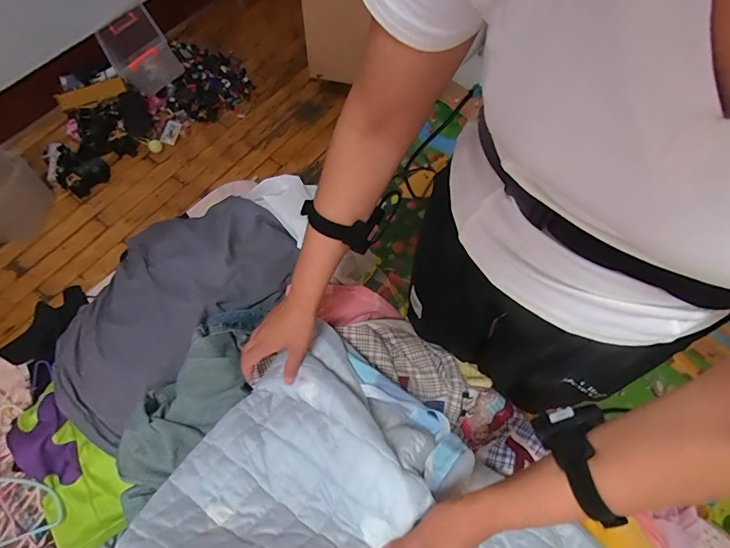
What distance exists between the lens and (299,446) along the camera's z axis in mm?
544

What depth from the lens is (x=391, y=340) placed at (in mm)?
790

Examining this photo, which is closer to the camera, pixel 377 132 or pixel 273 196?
pixel 377 132

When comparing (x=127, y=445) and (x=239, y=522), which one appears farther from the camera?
(x=127, y=445)

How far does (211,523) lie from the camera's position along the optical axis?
0.479m

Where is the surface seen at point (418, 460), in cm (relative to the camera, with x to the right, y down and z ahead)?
(6.8, 24.0, 54.1)

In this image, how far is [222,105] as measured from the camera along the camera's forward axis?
1932 mm

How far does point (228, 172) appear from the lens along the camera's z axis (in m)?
1.773

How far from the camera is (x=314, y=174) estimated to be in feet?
5.769

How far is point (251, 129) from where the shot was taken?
1.854 m

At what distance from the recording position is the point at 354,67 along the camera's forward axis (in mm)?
1693

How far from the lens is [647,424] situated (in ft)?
1.162

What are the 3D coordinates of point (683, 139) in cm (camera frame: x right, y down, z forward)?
(15.9, -6.7, 21.1)

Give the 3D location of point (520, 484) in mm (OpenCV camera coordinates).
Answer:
(154, 208, 417)

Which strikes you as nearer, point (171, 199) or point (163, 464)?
point (163, 464)

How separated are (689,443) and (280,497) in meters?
0.428

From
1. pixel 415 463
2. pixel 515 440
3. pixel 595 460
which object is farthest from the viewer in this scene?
pixel 515 440

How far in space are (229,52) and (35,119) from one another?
36.64 inches

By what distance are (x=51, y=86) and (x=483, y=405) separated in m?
2.253

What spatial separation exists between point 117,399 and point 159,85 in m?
1.707

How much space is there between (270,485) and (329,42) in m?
1.505

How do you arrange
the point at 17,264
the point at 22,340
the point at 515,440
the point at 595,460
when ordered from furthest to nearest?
the point at 17,264
the point at 22,340
the point at 515,440
the point at 595,460

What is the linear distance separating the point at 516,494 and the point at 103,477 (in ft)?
2.209
